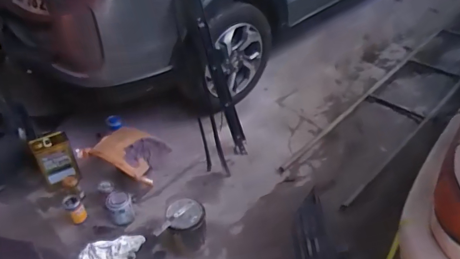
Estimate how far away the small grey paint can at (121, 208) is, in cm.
170.1
